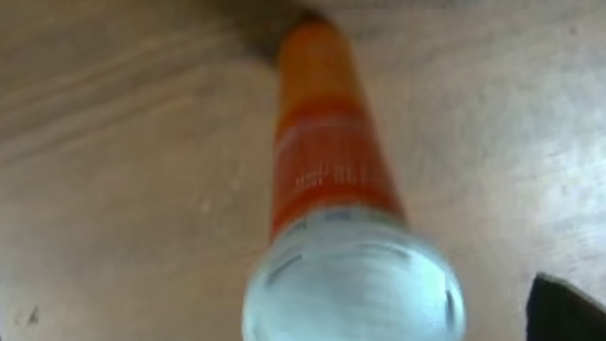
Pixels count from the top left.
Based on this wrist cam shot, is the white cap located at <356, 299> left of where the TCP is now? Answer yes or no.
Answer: No.
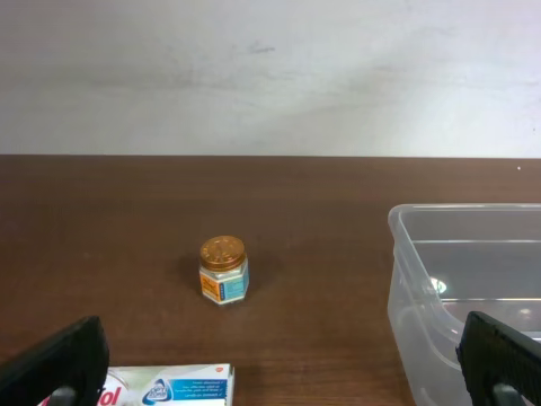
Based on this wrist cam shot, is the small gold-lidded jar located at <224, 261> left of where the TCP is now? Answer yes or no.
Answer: Yes.
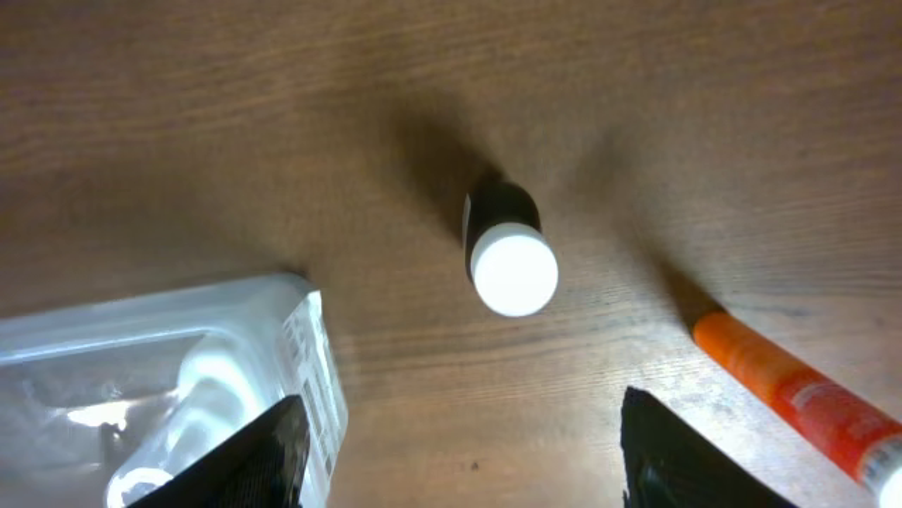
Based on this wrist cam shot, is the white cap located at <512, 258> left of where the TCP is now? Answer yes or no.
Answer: No.
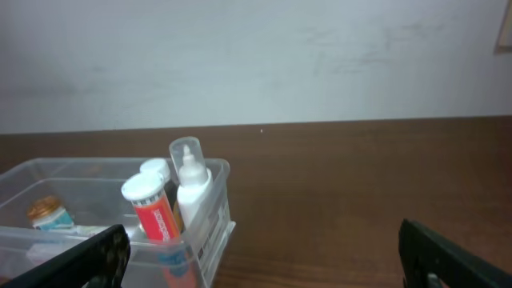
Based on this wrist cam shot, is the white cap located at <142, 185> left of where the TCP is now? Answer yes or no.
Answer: Yes.
